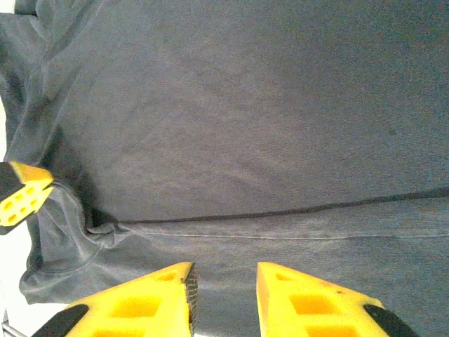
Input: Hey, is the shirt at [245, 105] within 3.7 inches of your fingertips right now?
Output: No.
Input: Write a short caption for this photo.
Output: A dark piece of fabric with a long fold lies spread out in front of a robot gripper.
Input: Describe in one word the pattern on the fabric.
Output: Plain
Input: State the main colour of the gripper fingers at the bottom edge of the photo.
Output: The gripper fingers are mainly yellow.
